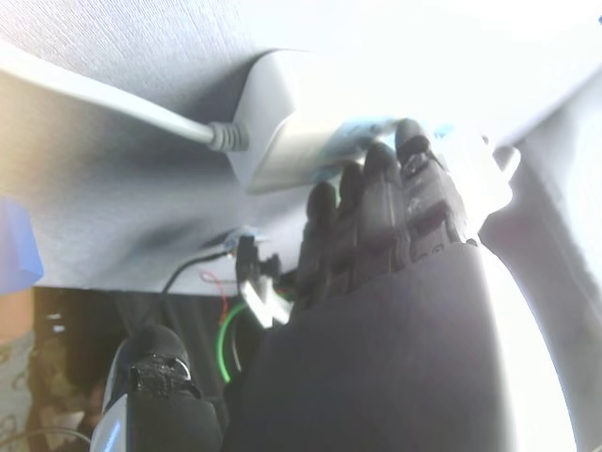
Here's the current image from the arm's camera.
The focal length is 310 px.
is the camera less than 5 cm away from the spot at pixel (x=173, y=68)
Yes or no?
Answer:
No.
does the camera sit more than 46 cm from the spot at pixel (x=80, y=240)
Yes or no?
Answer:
No.
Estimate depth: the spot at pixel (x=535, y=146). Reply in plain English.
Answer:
About 55.1 cm from the camera.
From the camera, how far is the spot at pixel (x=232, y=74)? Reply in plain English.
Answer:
Approximately 12.5 cm.
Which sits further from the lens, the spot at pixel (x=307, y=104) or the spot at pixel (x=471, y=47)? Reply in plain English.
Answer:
The spot at pixel (x=471, y=47), I'd say.
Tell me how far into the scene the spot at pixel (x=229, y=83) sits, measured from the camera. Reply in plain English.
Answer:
Somewhere near 12.9 cm.
